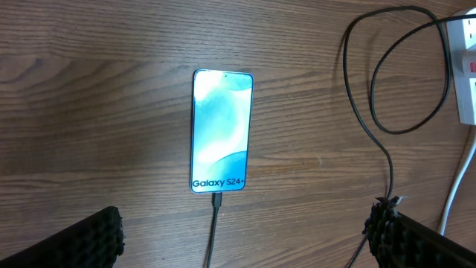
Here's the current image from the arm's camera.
Would choosing the white plug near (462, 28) be an error if the request was for whichever of the white plug and the phone is further left in the image?
yes
Which side edge of the image is the white plug not close to, right or left?
left
If you rotated this photo by 180 degrees, would the white plug be the higher of the two, compared with the phone?
no
